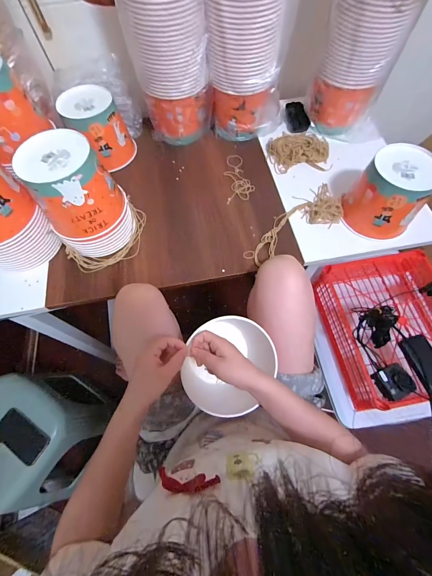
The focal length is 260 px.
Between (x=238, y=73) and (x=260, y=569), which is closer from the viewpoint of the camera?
(x=260, y=569)

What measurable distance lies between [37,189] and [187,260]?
30.2 cm

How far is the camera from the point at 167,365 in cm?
39.5

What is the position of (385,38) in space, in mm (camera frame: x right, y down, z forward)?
(355, -522, 554)

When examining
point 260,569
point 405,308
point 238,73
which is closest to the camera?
point 260,569

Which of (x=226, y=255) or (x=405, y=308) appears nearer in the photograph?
(x=226, y=255)

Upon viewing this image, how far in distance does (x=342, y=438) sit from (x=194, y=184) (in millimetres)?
633

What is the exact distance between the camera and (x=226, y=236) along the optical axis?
2.062 feet

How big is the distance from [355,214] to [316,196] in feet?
0.358

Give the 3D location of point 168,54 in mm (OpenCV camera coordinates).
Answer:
(-99, -486, 551)

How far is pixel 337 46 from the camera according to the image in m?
0.593

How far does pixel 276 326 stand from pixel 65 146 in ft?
1.646

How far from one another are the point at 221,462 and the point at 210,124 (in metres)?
0.812

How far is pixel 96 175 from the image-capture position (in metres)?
0.478

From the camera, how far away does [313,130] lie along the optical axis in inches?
29.83

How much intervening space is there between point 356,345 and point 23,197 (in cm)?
92.3

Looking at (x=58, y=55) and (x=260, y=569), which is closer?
(x=260, y=569)

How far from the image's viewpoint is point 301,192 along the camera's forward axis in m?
0.679

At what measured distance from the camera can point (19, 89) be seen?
1.679 ft

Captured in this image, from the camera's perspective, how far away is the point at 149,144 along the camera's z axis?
2.484 ft

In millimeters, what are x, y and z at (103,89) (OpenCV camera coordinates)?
(-277, -492, 654)

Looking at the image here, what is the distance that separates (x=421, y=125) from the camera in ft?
3.321

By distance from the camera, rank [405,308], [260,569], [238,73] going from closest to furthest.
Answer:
1. [260,569]
2. [238,73]
3. [405,308]
